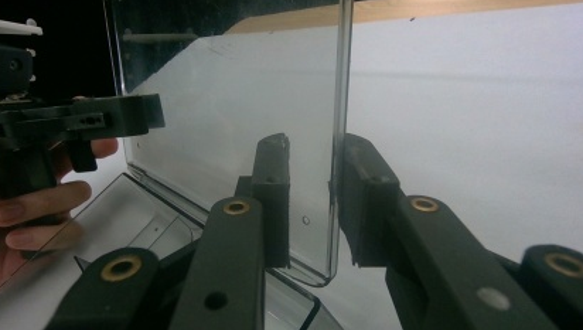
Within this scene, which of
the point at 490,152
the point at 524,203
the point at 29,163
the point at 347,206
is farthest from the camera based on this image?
the point at 29,163

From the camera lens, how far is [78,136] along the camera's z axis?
177mm

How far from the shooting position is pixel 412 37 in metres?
0.27

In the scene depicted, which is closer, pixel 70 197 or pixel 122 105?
pixel 122 105

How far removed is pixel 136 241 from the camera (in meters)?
0.23

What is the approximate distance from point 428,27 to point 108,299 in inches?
11.76

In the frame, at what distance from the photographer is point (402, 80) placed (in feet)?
0.76

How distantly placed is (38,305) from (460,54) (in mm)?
335

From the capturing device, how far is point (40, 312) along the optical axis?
0.648 ft

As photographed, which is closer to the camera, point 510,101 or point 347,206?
point 347,206

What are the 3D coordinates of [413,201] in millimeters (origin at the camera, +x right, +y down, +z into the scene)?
(31, 9, 77)

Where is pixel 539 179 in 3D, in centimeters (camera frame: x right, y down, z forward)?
(11.4, 0.6, 14.1)

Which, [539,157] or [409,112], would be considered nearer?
[539,157]

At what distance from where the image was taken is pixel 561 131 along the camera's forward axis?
0.15 m

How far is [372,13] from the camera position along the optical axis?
1.236 feet

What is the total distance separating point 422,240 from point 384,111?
16.6cm

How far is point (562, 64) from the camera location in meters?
0.18

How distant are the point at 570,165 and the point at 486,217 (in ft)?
0.15

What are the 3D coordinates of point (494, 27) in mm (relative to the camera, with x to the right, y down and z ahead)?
(152, -103, 229)

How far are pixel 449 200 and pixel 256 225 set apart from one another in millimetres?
120

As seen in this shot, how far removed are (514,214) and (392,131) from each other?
85mm

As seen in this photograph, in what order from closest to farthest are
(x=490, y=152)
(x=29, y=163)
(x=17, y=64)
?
(x=490, y=152), (x=29, y=163), (x=17, y=64)

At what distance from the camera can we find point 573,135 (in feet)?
0.49
